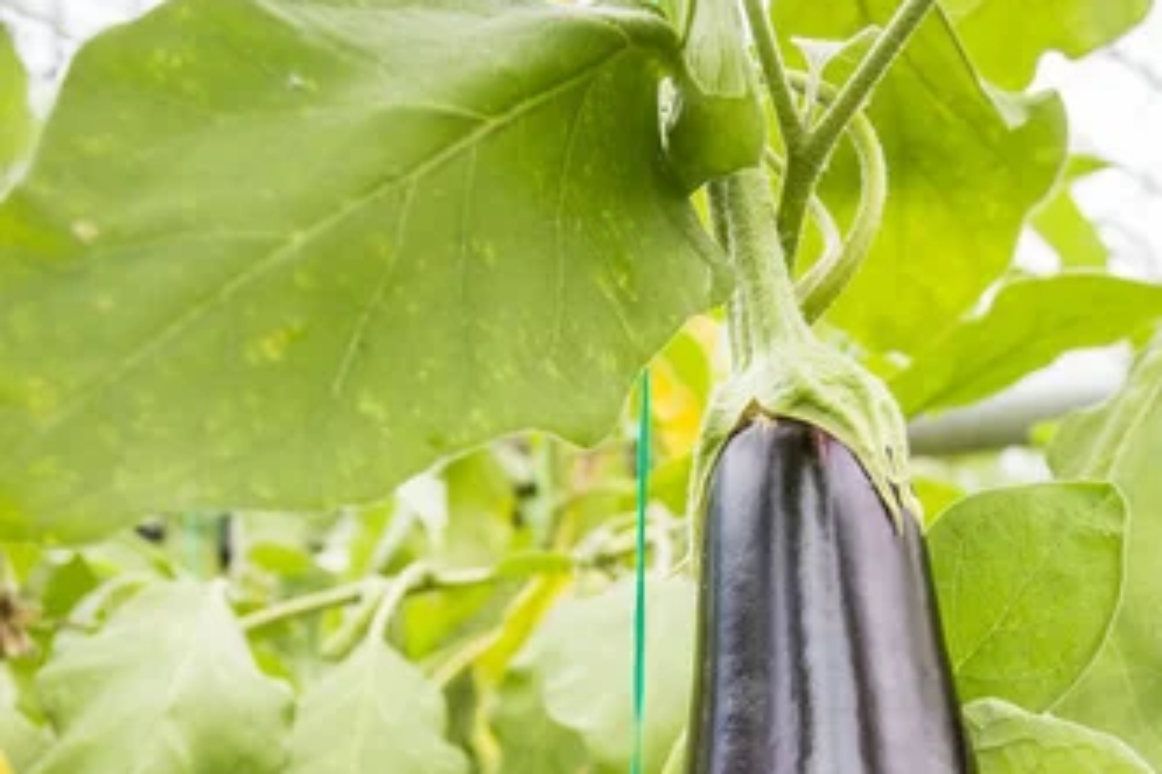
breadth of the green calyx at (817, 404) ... 44 mm
